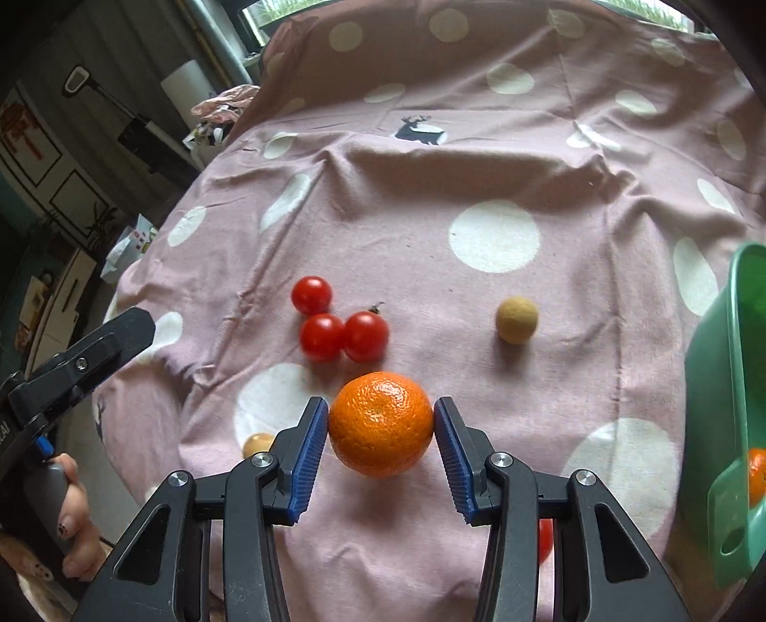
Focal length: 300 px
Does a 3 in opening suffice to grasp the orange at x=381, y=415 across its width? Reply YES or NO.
YES
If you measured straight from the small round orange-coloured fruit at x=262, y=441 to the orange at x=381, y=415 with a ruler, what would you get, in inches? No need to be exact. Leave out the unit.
3
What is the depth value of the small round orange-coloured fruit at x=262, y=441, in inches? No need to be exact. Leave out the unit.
6
